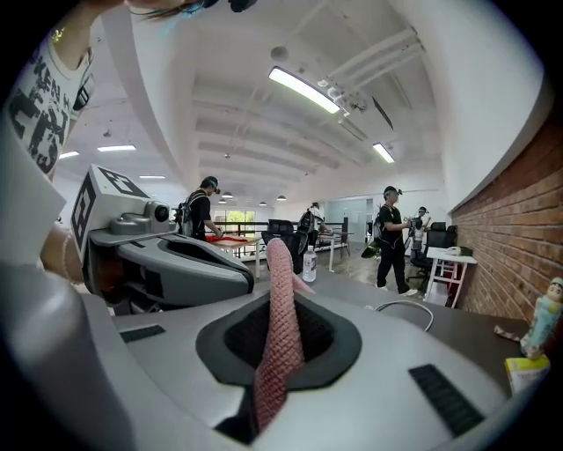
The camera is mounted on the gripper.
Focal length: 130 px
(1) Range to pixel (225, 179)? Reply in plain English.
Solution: The range from the camera to pixel (225, 179) is 524.7 cm.
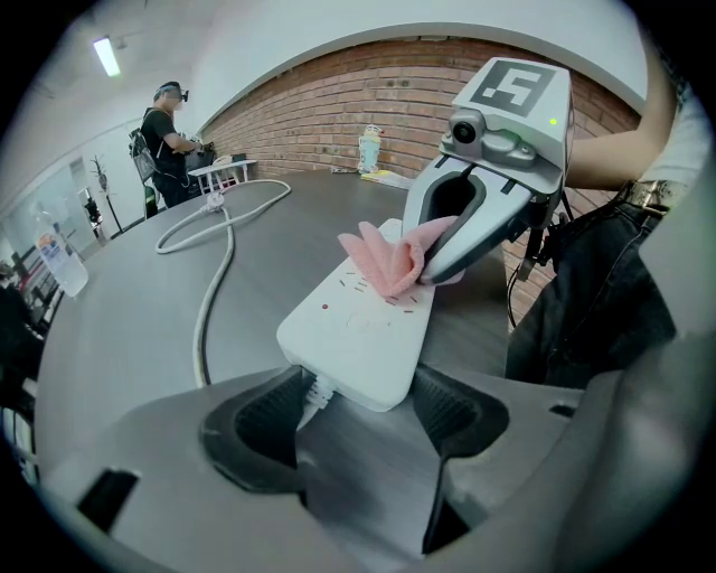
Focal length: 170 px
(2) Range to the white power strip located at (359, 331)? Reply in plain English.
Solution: The range from the camera to the white power strip located at (359, 331) is 10.2 cm.
